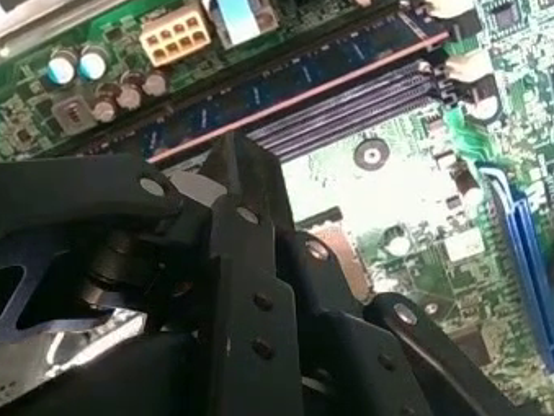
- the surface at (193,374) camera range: 0.080 m.
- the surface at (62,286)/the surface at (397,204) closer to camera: The surface at (62,286).
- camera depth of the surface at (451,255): 0.247 m.
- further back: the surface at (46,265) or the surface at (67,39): The surface at (67,39).
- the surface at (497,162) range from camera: 0.227 m.
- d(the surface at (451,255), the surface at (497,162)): 0.040 m.
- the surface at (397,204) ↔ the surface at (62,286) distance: 0.151 m.
